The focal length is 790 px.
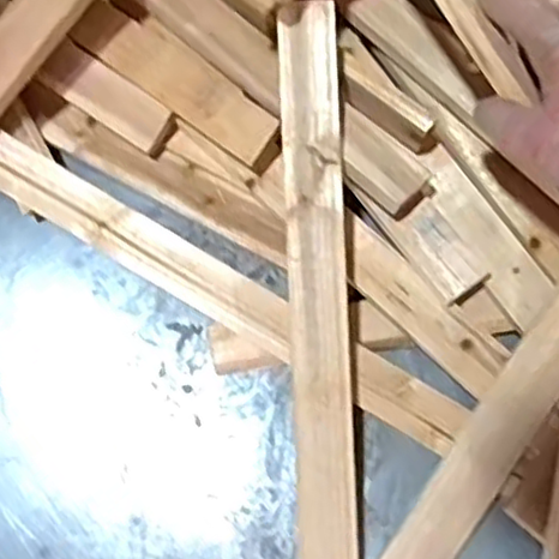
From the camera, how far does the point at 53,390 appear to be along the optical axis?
2.020ft

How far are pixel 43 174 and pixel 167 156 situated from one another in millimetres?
97

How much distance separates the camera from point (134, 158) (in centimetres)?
62.5

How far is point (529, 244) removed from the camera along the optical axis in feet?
1.94

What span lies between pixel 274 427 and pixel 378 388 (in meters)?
0.09

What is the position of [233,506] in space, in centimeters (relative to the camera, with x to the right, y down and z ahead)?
(-3.5, 16.9, 59.2)

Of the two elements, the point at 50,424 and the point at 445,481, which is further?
the point at 50,424

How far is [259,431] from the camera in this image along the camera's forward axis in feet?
1.97

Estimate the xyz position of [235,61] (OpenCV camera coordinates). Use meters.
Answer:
(-0.032, -0.161, 0.575)

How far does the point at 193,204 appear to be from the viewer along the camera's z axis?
620 millimetres

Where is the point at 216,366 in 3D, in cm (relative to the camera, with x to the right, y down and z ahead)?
(-4.9, 6.7, 61.1)

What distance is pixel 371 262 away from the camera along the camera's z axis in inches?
23.07

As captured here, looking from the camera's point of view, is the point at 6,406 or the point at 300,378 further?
the point at 6,406

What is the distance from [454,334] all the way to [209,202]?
212 millimetres

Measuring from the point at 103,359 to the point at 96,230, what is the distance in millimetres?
105

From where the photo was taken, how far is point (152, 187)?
2.053 ft

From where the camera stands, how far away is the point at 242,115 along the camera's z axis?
57.1 centimetres

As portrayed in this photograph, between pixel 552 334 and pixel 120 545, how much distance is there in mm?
345

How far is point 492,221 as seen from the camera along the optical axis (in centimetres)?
59.4

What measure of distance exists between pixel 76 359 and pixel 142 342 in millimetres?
54
